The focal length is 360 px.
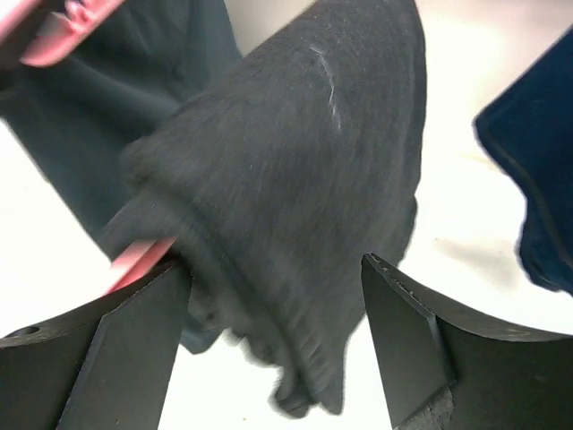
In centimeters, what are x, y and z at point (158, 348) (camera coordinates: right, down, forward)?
(-4.2, 4.2, 11.2)

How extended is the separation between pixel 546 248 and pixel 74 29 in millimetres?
357

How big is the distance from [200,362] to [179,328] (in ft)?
1.111

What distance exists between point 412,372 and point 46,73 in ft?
0.929

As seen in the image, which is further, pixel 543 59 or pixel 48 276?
pixel 48 276

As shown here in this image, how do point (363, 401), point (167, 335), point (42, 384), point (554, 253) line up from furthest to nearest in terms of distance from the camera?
point (363, 401) → point (554, 253) → point (167, 335) → point (42, 384)

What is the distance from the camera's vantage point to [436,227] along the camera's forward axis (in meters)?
0.521

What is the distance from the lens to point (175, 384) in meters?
0.424

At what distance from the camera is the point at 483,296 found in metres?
0.456

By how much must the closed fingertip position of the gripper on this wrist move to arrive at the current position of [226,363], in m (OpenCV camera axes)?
(-0.071, 0.160, 0.285)

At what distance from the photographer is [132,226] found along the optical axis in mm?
127

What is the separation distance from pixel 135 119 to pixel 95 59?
0.053 metres

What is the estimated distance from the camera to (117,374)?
86 mm

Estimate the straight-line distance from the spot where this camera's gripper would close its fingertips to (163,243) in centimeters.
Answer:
4.6

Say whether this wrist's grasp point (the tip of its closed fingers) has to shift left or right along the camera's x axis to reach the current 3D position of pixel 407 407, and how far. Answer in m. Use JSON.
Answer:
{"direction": "right", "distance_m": 0.038}

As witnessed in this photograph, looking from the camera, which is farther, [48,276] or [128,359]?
[48,276]

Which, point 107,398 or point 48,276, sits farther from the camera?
point 48,276

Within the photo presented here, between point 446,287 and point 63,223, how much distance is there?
60.0cm

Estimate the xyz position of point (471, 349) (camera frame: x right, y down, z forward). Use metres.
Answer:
(0.032, 0.023, 0.062)

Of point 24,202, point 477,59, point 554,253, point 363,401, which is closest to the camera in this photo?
point 554,253

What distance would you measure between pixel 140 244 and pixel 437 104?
55.1cm

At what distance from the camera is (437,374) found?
76 millimetres

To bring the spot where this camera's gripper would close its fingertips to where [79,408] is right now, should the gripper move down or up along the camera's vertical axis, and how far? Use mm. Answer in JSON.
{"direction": "down", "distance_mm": 19}

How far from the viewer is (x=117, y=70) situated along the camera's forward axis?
0.296 meters

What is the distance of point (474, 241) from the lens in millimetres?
502

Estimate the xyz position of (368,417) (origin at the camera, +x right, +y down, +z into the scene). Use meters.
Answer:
(0.089, 0.221, 0.388)

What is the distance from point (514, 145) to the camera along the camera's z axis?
30.7 centimetres
